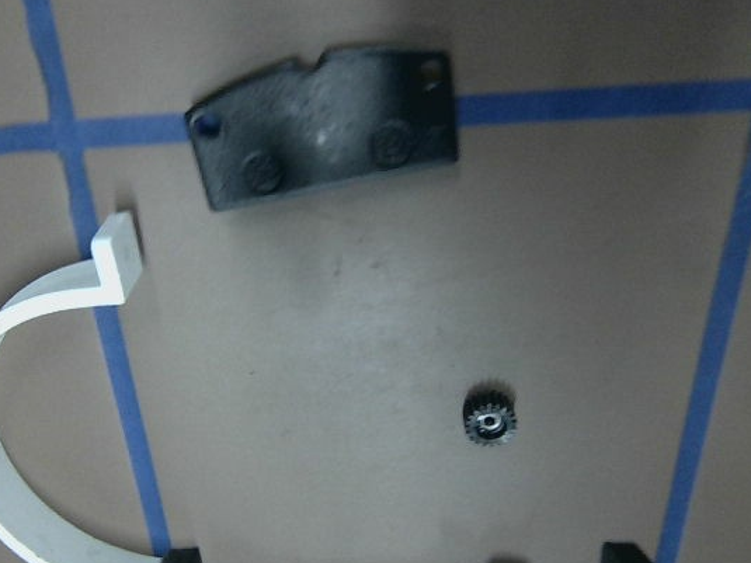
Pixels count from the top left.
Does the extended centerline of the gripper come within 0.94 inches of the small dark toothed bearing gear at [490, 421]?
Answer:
No
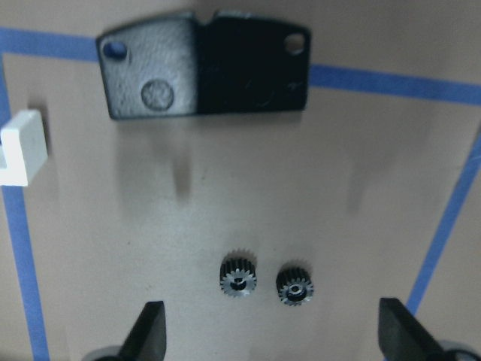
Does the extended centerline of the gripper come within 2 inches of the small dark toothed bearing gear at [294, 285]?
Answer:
Yes
